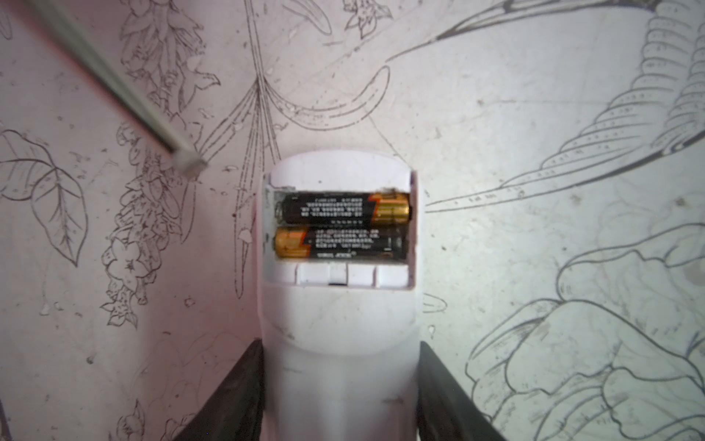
Query: Does the spot at pixel (71, 400) fall at a range of less than 27 centimeters from the camera? (Y/N)
Result: Y
Query: Is the distance from the camera to the spot at pixel (607, 246) smaller than the distance from the camera to the spot at pixel (81, 323)? (Y/N)
Result: Y
Query: Tell me the distance from the camera to the spot at pixel (418, 144). Use a full sentence.
Result: In this image, the depth of the spot at pixel (418, 144) is roughly 9.4 centimeters.
Query: What's the distance to the spot at pixel (229, 282) from the camera position? Use a full sentence.
Result: The spot at pixel (229, 282) has a depth from the camera of 10.4 centimeters.
Query: Guess how far the spot at pixel (186, 68) is from the lens. Use a full sentence.
Result: Relative to the camera, the spot at pixel (186, 68) sits at a depth of 10.1 centimeters.
Query: Let me know the depth of the spot at pixel (184, 60). Use a full sentence.
Result: As far as I can tell, the spot at pixel (184, 60) is 10.1 centimeters from the camera.
